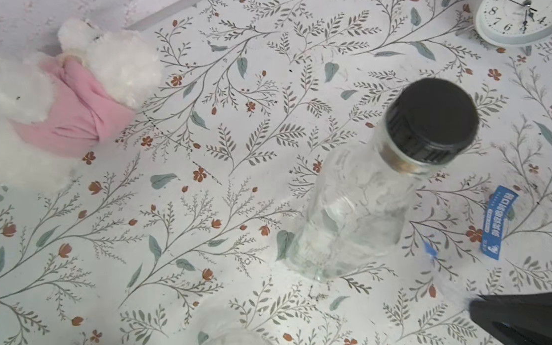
Operator: Is the table @ <242, 254> nearer to the point the photo was taken from than pixel <257, 56>? Answer yes or no. Write "None" for anything that's not in the picture.
Robot: yes
Operator: Which one is closer to the lens, pixel <184, 66> or pixel <414, 121>, in this image? Tell me briefly.
Robot: I'd say pixel <414, 121>.
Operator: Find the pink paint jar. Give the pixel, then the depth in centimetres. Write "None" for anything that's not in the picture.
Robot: None
Operator: What is the depth value of pixel <33, 290>? Tell me briefly.
Robot: Close to 33.6 centimetres.
